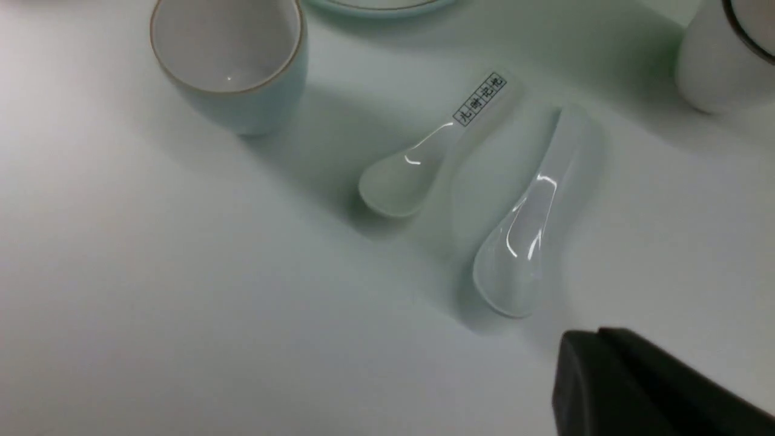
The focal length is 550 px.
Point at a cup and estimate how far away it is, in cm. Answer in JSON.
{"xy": [230, 44], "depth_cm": 32.8}
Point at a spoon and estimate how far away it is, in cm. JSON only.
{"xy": [396, 180], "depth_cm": 31.9}
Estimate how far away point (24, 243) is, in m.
0.31
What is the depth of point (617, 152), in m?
0.34
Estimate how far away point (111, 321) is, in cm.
29.8
